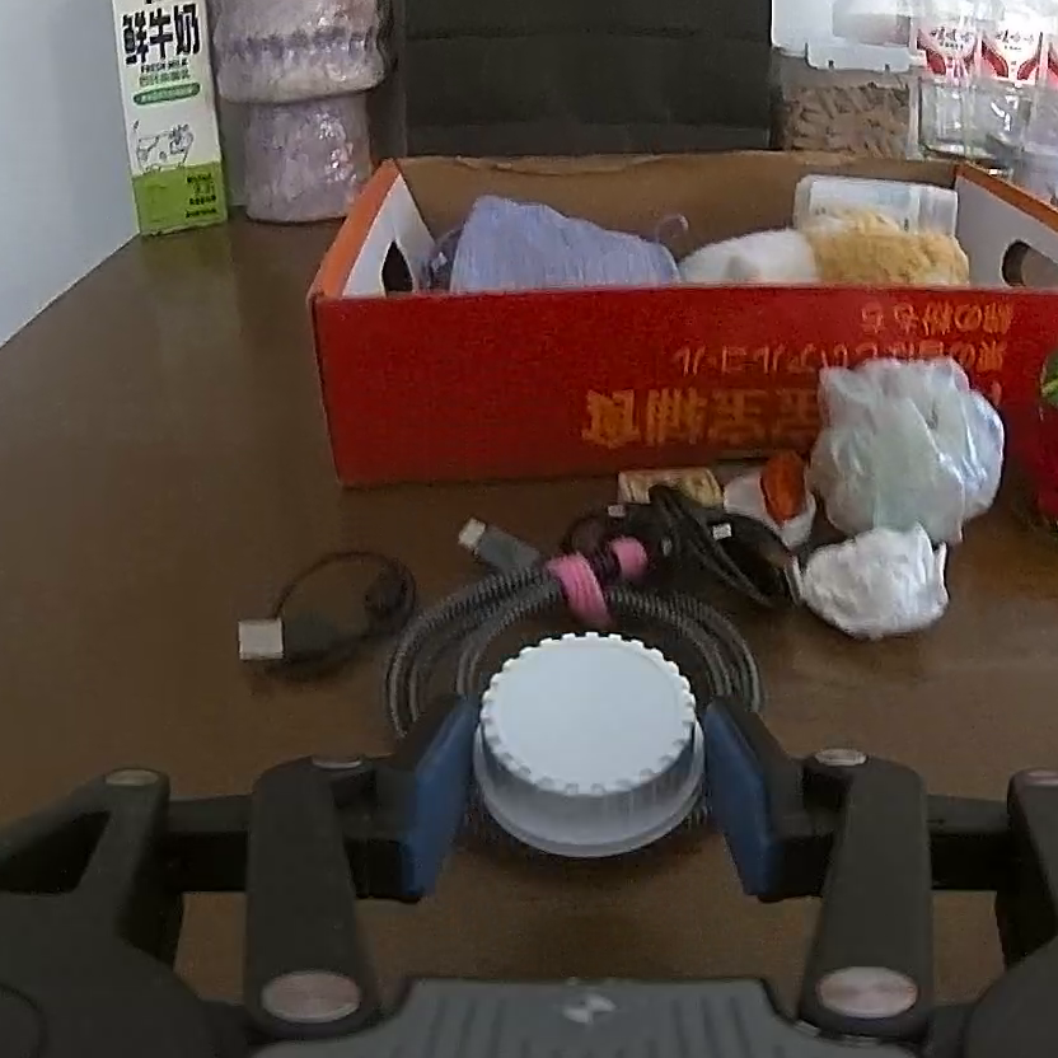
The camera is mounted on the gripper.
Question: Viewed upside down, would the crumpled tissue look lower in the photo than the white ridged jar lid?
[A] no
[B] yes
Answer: [B]

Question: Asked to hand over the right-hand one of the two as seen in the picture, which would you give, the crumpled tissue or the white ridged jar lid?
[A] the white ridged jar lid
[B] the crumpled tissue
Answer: [B]

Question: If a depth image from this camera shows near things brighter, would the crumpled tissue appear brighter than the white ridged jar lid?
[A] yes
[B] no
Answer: [B]

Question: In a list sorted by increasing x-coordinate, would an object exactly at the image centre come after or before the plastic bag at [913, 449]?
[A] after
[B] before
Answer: [B]

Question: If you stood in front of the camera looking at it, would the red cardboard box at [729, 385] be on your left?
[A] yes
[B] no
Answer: [A]

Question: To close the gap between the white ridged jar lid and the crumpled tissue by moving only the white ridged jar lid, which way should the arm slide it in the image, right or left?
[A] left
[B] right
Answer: [B]

